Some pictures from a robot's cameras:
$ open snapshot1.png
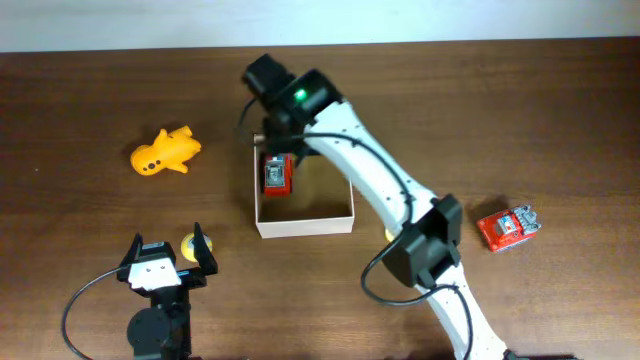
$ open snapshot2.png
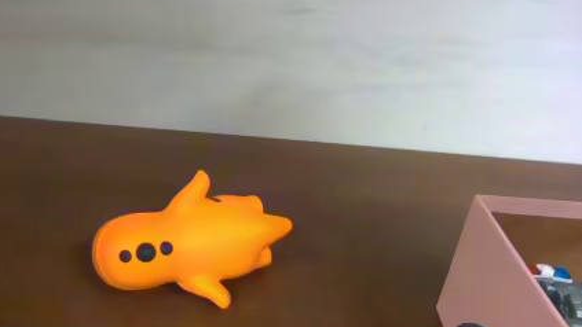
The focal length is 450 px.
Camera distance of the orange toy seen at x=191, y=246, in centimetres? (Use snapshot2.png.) 31.3 cm, roughly.
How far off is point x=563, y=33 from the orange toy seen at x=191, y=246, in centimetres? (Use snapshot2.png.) 49.9 cm or so.
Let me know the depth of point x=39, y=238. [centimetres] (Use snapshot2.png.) Roughly 37.8 cm.
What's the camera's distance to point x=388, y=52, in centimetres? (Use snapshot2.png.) It's roughly 57.4 cm from the lens.
